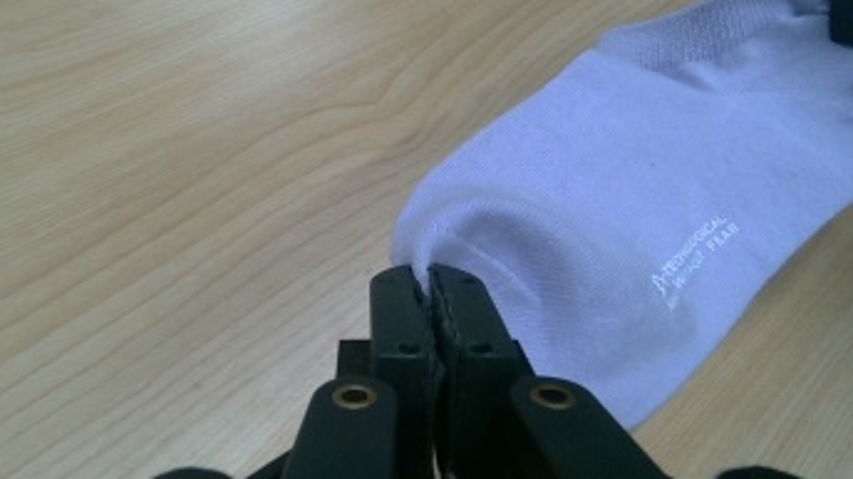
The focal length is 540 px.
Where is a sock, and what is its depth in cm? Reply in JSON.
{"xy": [628, 202], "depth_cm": 13.6}
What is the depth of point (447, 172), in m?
0.127
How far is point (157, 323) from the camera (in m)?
0.181
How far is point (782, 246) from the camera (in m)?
0.149
